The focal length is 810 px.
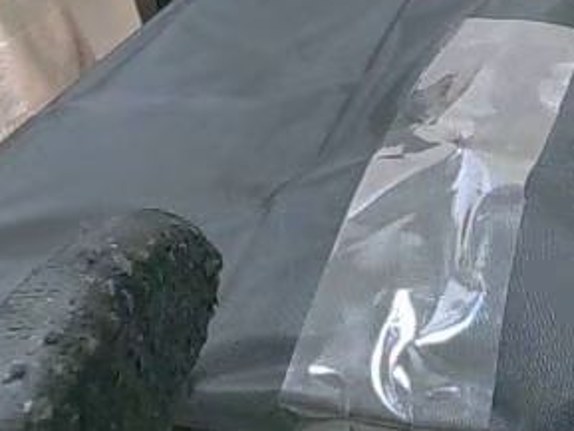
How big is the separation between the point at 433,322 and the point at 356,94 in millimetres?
128

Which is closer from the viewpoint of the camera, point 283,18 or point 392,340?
point 392,340

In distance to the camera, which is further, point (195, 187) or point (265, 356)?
point (195, 187)

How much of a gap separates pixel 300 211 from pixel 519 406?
0.103 meters

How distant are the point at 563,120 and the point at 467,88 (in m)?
0.044

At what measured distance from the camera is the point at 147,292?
3.33 inches

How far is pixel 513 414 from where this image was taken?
0.168 metres

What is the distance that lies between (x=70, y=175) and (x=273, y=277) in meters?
0.133

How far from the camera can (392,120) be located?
275mm

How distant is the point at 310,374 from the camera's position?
198mm

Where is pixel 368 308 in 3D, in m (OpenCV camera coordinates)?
(0.021, 0.024, 0.207)

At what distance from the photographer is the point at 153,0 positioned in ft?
2.632

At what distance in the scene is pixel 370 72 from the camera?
1.020 feet

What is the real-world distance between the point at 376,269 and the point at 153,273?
0.445 feet

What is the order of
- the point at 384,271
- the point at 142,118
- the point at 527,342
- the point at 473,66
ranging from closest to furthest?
the point at 527,342 < the point at 384,271 < the point at 473,66 < the point at 142,118

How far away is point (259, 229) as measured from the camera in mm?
252

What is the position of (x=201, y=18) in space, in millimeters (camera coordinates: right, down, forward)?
(-44, -104, 431)

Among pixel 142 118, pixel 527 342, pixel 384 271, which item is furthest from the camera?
pixel 142 118

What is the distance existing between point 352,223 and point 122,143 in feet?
0.442

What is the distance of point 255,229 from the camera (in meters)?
0.253

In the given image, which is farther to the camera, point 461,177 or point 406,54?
point 406,54

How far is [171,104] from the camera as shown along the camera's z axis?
354 mm

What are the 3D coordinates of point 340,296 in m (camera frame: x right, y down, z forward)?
(0.015, 0.021, 0.214)
